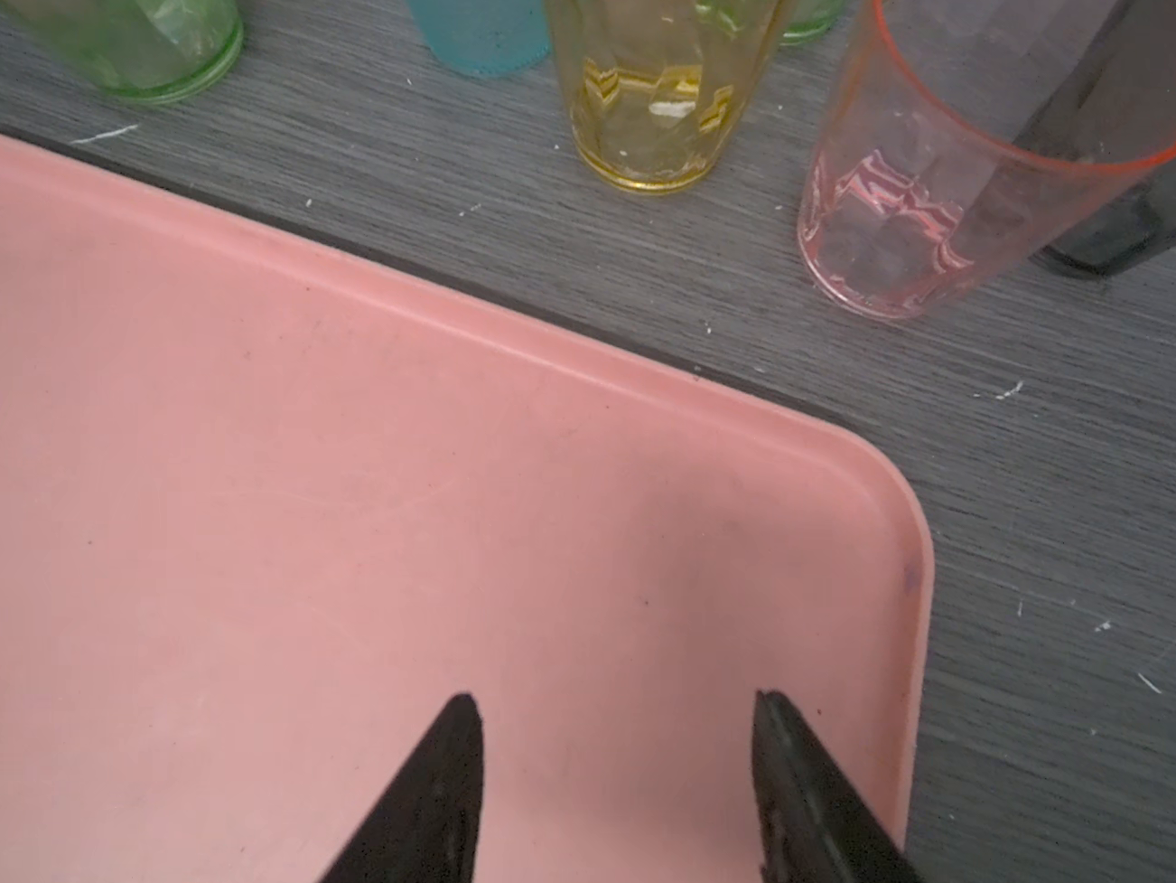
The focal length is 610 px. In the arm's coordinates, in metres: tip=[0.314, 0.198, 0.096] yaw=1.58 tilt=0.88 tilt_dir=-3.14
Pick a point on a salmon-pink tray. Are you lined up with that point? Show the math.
Salmon-pink tray: pixel (216, 494)
Spot straight below the gripper: (616, 693)
Offset right in the image ≈ -0.121 m
Offset up in the image ≈ 0.052 m
Image right, in the arm's axes = (cos(yaw), sin(yaw)) = (cos(1.58), sin(1.58)) = (-0.009, 1.000)
Image up, in the arm's axes = (-sin(yaw), cos(yaw)) = (-1.000, -0.009)
Move = offset right * image right + offset up * image up = -0.121 * (-0.009, 1.000) + 0.052 * (-1.000, -0.009) = (-0.051, -0.121) m
Goal = tip + move = (0.314, 0.198) + (-0.051, -0.121) = (0.263, 0.077) m
Distance to move = sqrt((-0.051)^2 + (-0.121)^2) = 0.131 m
Lined up (within 0.02 m)? 0.131 >= 0.02, so no
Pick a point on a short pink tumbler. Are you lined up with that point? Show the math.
Short pink tumbler: pixel (980, 178)
Spot straight below the gripper: (616, 693)
Offset right in the image ≈ 0.084 m
Offset up in the image ≈ 0.103 m
Image right, in the arm's axes = (cos(yaw), sin(yaw)) = (cos(1.58), sin(1.58)) = (-0.009, 1.000)
Image up, in the arm's axes = (-sin(yaw), cos(yaw)) = (-1.000, -0.009)
Move = offset right * image right + offset up * image up = 0.084 * (-0.009, 1.000) + 0.103 * (-1.000, -0.009) = (-0.104, 0.083) m
Goal = tip + move = (0.314, 0.198) + (-0.104, 0.083) = (0.210, 0.281) m
Distance to move = sqrt((-0.104)^2 + 0.083^2) = 0.133 m
Lined up (within 0.02 m)? 0.133 >= 0.02, so no
